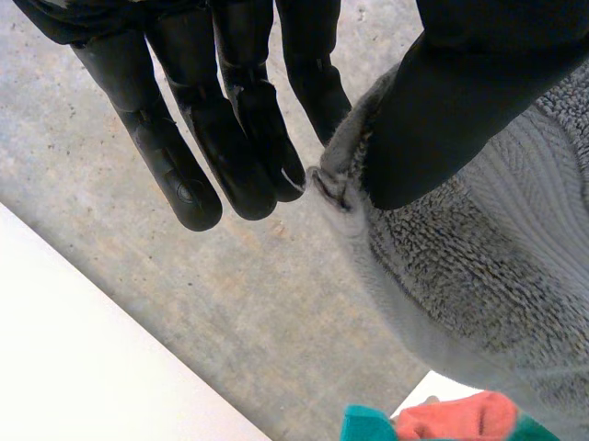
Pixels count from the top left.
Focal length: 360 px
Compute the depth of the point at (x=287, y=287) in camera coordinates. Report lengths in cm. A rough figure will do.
71 cm.
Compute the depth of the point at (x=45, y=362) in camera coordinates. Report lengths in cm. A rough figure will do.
52 cm.
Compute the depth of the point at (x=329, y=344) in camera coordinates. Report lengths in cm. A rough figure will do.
71 cm.
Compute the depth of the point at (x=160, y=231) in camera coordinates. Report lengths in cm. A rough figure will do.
71 cm.
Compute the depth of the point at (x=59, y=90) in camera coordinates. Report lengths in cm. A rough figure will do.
70 cm.
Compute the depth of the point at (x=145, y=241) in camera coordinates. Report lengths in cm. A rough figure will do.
71 cm.
